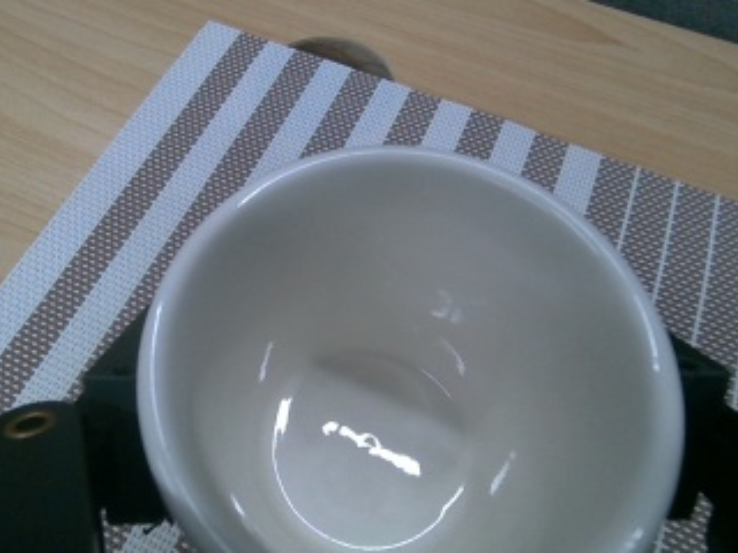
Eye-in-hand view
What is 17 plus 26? 17 plus 26 is 43.
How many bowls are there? There is one bowl.
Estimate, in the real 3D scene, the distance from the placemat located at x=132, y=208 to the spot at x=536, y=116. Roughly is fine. 14 centimeters
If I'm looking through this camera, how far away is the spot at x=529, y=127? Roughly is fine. 17 centimeters
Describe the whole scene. A shiny, empty white bowl is seen from above, with black gripper parts on either side of it. Beneath it is a striped brown and pale grey woven mat on a light wooden surface. Part of a rounded brownish object shows at the far edge of the mat.
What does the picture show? The picture shows an empty white bowl between black gripper parts, above a striped mat on a wooden surface.
